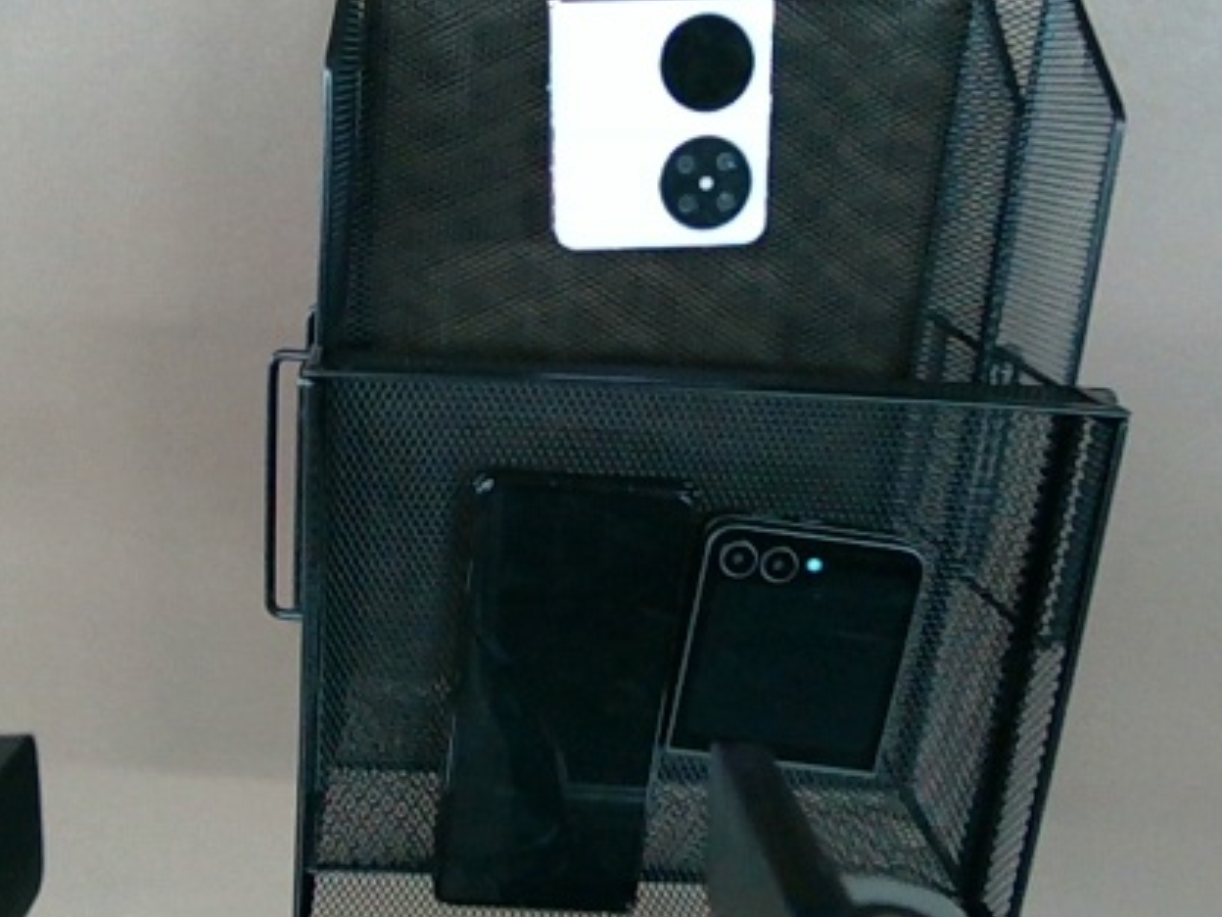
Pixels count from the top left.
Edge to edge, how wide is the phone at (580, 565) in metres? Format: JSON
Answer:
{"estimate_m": 0.068}
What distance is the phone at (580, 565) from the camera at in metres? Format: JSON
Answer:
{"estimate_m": 0.363}
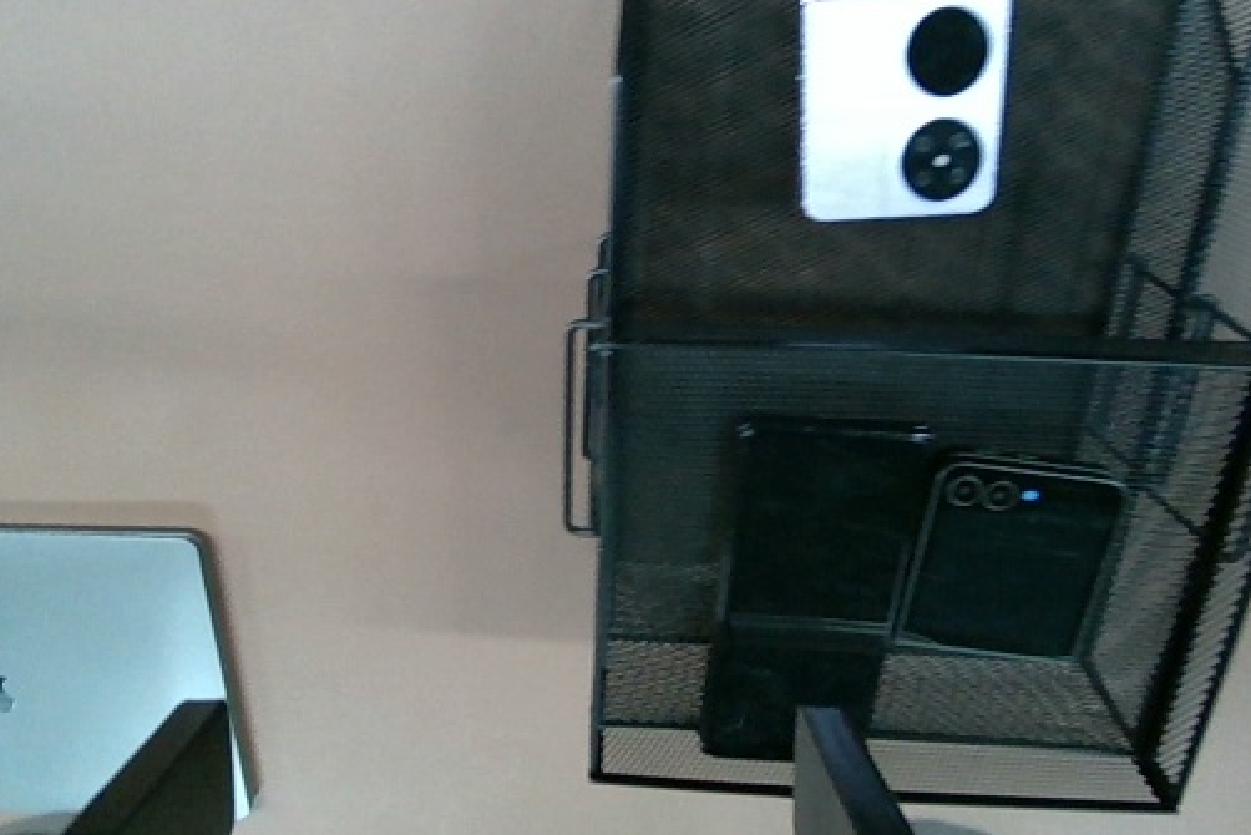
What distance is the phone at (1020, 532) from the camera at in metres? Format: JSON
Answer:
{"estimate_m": 0.364}
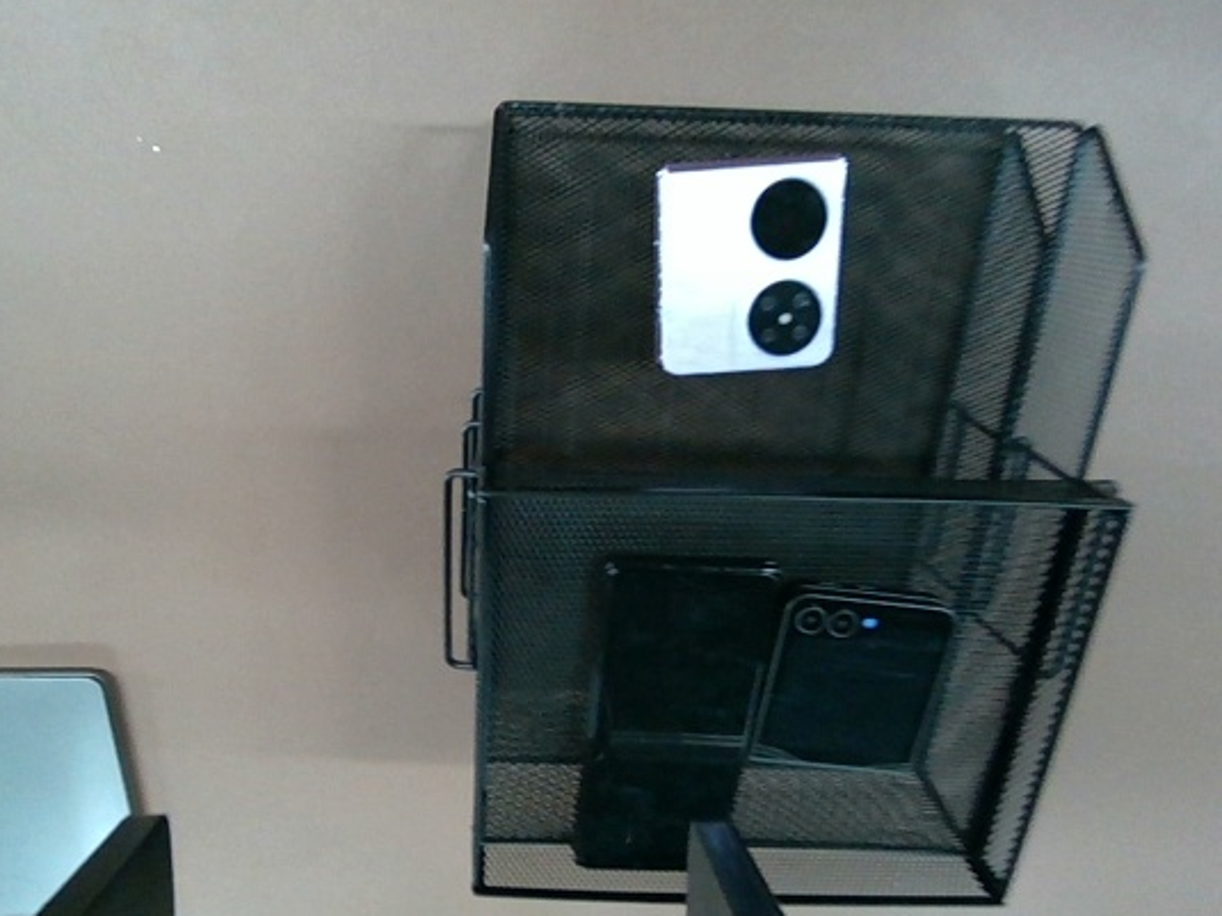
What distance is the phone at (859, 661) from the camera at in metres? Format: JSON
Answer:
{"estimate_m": 0.368}
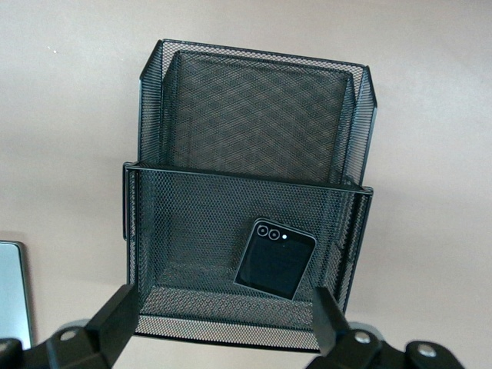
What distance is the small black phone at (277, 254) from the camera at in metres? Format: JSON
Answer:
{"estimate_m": 0.327}
